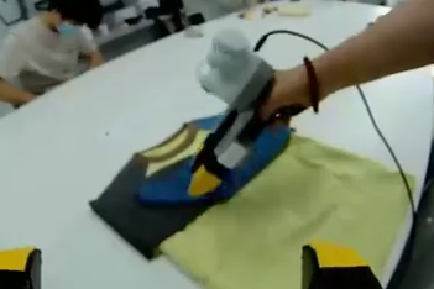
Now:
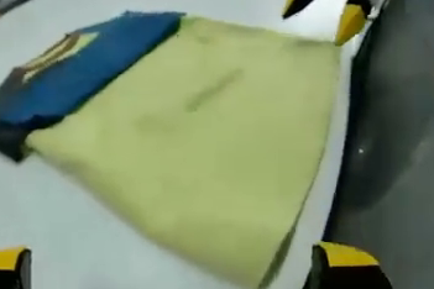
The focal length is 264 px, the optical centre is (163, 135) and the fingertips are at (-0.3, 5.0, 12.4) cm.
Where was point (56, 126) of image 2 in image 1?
[181, 234]
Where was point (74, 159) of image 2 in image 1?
[201, 274]
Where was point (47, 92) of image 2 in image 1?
[170, 192]
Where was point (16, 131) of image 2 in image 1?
[144, 228]
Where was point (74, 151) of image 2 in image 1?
[199, 264]
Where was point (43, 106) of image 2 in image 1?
[167, 208]
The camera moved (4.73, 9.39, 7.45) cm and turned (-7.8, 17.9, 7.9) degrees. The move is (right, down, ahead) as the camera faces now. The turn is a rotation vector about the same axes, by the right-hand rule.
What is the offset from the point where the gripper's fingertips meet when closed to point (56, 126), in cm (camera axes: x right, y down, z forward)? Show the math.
Same point in image 1: (181, 234)
Lens distortion: too large to triangulate
Depth ~ 24.7 cm
Right of the camera ~ -10.6 cm
Down from the camera ~ -0.9 cm
From the fingertips = (right, down, depth) - fingertips = (-10.6, -0.9, 24.7) - (-0.3, 5.0, 12.4) = (-10.3, -5.9, 12.3) cm
Would closing now pinch that exact spot? no
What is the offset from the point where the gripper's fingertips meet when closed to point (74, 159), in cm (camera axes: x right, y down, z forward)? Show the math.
Same point in image 1: (201, 274)
Lens distortion: too large to triangulate
Depth ~ 21.1 cm
Right of the camera ~ -7.4 cm
Down from the camera ~ 2.0 cm
From the fingertips = (right, down, depth) - fingertips = (-7.4, 2.0, 21.1) - (-0.3, 5.0, 12.4) = (-7.1, -3.0, 8.7) cm
Would closing now pinch that exact spot? no
